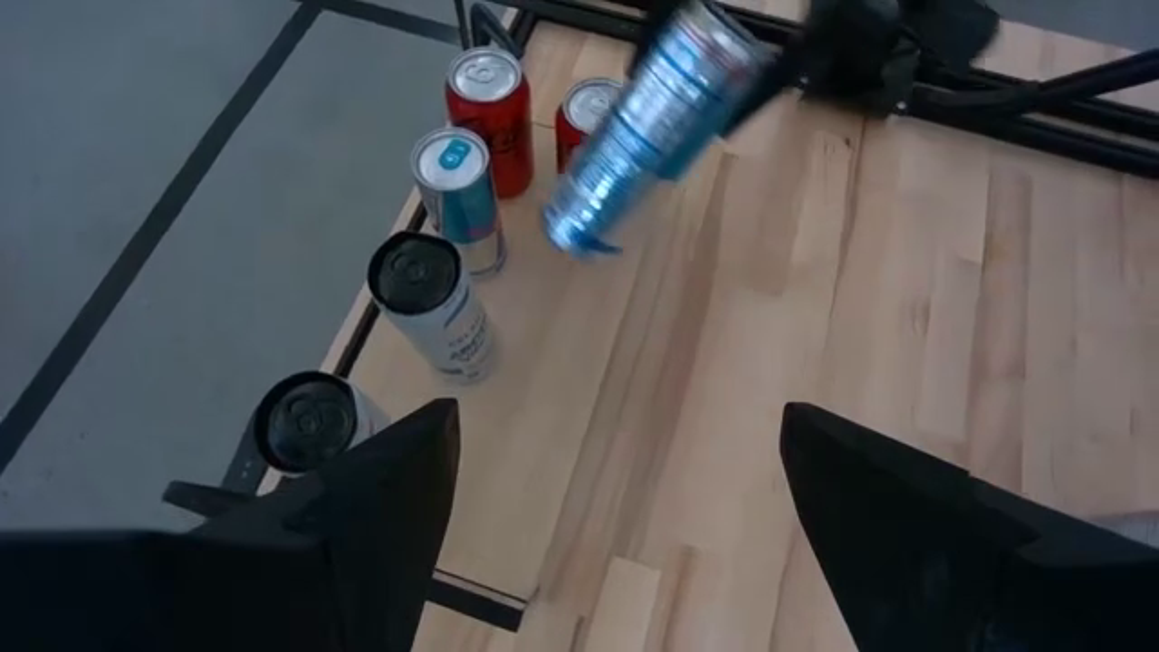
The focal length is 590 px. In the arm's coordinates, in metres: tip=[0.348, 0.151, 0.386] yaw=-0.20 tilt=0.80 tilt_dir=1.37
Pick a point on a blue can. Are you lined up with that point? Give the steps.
Blue can: pixel (448, 156)
Going straight down, the gripper lands at: (599, 574)
Gap right in the picture ≈ -0.103 m
Gap up in the picture ≈ 0.250 m
Picture right, in the arm's axes = (cos(yaw), sin(yaw)) = (cos(-0.20), sin(-0.20)) = (0.980, -0.199)
Picture up, in the arm's axes = (-sin(yaw), cos(yaw)) = (0.199, 0.980)
Move = gap right × picture right + gap up × picture up = -0.103 × (0.980, -0.199) + 0.250 × (0.199, 0.980) = (-0.051, 0.265) m
Target = tip + move = (0.348, 0.151) + (-0.051, 0.265) = (0.297, 0.416) m
Distance to move = √((-0.051)² + 0.265²) = 0.270 m
Lined up (within 0.02 m)? 0.270 ≥ 0.02, so no
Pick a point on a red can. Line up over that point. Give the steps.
Red can: pixel (489, 93)
Going straight down, the gripper lands at: (599, 574)
Gap right in the picture ≈ -0.080 m
Gap up in the picture ≈ 0.316 m
Picture right, in the arm's axes = (cos(yaw), sin(yaw)) = (cos(-0.20), sin(-0.20)) = (0.980, -0.199)
Picture up, in the arm's axes = (-sin(yaw), cos(yaw)) = (0.199, 0.980)
Move = gap right × picture right + gap up × picture up = -0.080 × (0.980, -0.199) + 0.316 × (0.199, 0.980) = (-0.016, 0.326) m
Target = tip + move = (0.348, 0.151) + (-0.016, 0.326) = (0.332, 0.477) m
Distance to move = √((-0.016)² + 0.326²) = 0.326 m
Lined up to begin with (within 0.02 m)? 0.326 ≥ 0.02, so no
